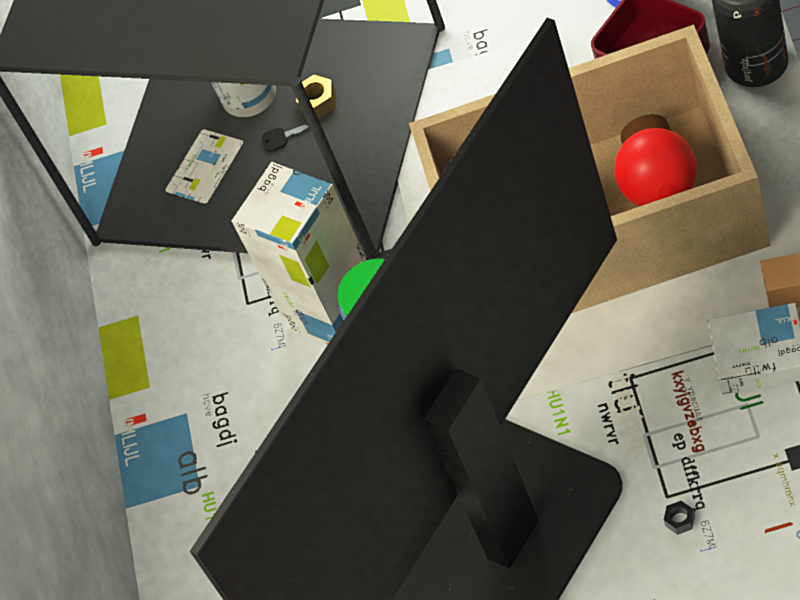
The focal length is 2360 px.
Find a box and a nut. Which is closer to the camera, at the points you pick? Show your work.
Box: at (299, 247), depth ~ 223.3 cm
Nut: at (325, 99), depth ~ 252.8 cm
Compare the depths: 223.3 < 252.8
Closer to the camera: box
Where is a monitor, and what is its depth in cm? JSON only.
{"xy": [442, 389], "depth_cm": 200.6}
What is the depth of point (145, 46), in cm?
224.4
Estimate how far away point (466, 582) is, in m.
2.204
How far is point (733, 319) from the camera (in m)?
2.264
